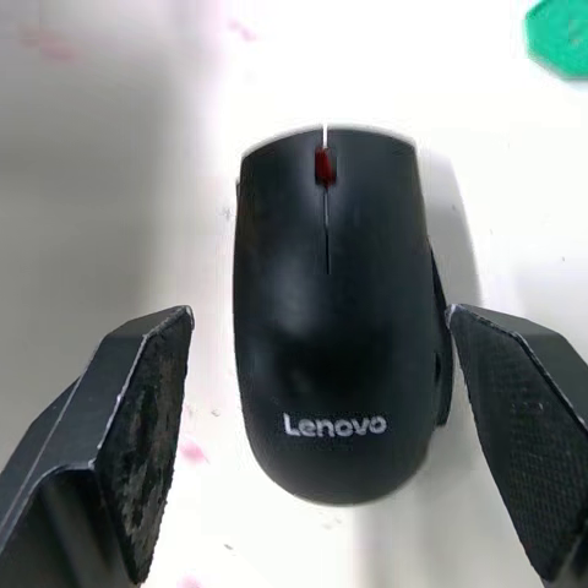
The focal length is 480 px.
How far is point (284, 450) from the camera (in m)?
0.119
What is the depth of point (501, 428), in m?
0.080
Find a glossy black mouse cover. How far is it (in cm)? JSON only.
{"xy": [343, 346], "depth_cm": 11.8}
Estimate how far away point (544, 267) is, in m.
0.156
